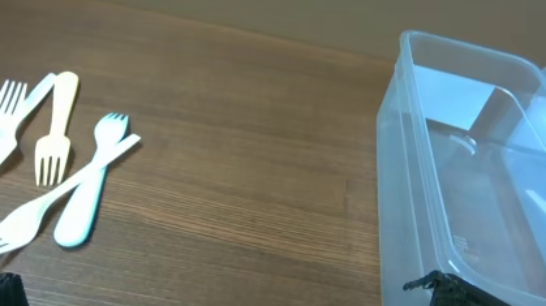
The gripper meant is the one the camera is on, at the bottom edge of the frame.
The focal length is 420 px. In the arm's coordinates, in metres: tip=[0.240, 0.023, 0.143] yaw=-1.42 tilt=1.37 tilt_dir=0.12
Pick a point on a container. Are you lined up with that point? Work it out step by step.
Container: pixel (503, 184)
Where the gripper would land if lowered vertically: below the image
Error right in the image ≈ 0.294 m
Error up in the image ≈ 0.247 m
Image right, in the arm's axes = (cos(yaw), sin(yaw)) = (cos(-1.42), sin(-1.42)) = (0.150, -0.989)
Image up, in the arm's axes = (-sin(yaw), cos(yaw)) = (0.989, 0.150)
Move = error right × image right + error up × image up = 0.294 × (0.150, -0.989) + 0.247 × (0.989, 0.150) = (0.288, -0.254) m
New position = tip + move = (0.240, 0.023) + (0.288, -0.254) = (0.528, -0.231) m
Length of the move = √(0.288² + (-0.254)²) = 0.384 m
Lined up (within 0.02 m)? 0.384 ≥ 0.02, so no
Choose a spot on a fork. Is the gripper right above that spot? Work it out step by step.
Fork: pixel (11, 235)
Where the gripper would land if lowered vertically: below the image
Error right in the image ≈ -0.121 m
Error up in the image ≈ 0.128 m
Image right, in the arm's axes = (cos(yaw), sin(yaw)) = (cos(-1.42), sin(-1.42)) = (0.150, -0.989)
Image up, in the arm's axes = (-sin(yaw), cos(yaw)) = (0.989, 0.150)
Move = error right × image right + error up × image up = -0.121 × (0.150, -0.989) + 0.128 × (0.989, 0.150) = (0.108, 0.139) m
New position = tip + move = (0.240, 0.023) + (0.108, 0.139) = (0.348, 0.162) m
Length of the move = √(0.108² + 0.139²) = 0.176 m
Lined up (within 0.02 m)? 0.176 ≥ 0.02, so no
